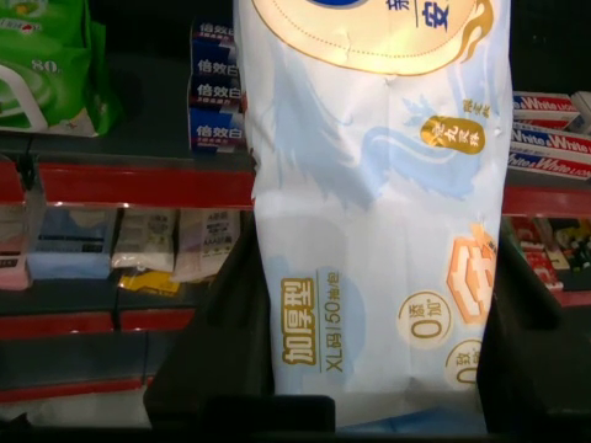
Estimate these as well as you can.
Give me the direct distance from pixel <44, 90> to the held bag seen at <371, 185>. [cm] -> 32.6 centimeters.
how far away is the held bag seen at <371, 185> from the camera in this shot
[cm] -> 7.8 centimeters.
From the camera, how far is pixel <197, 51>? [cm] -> 39.8 centimeters.
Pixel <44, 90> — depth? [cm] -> 31.8 centimeters.
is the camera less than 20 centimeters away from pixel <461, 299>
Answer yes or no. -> Yes.
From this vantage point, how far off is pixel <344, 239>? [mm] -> 81 millimeters.
